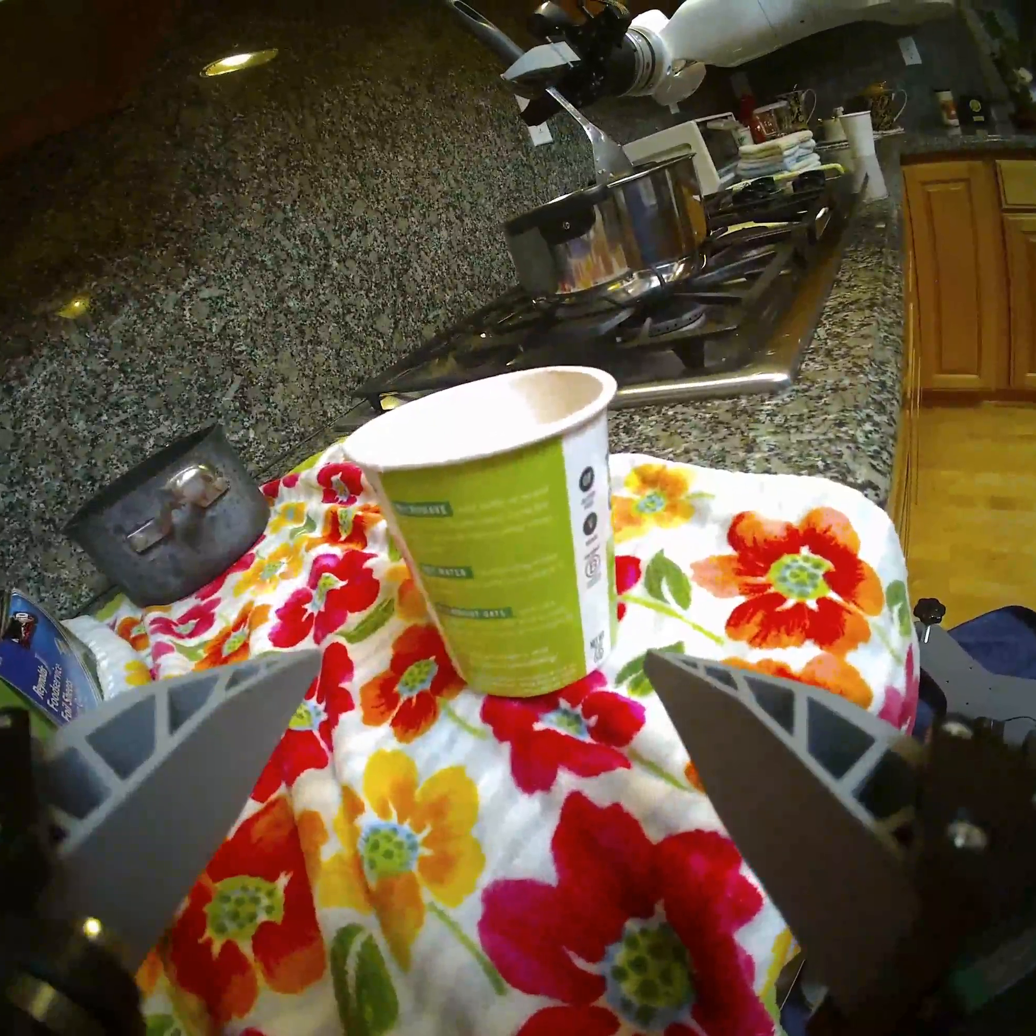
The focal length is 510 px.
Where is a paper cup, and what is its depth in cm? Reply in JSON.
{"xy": [488, 472], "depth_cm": 12.8}
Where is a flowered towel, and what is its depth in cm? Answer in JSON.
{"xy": [442, 858], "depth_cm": 14.3}
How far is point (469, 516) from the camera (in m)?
0.135
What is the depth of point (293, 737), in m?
0.203
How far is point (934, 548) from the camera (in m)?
1.076
